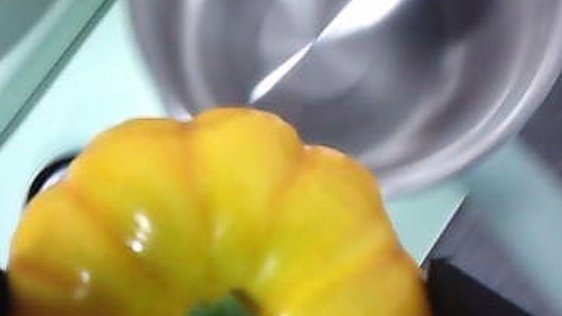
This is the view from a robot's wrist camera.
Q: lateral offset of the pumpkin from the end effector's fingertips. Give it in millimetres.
1mm left.
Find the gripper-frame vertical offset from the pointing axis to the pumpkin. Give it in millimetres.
13mm up.
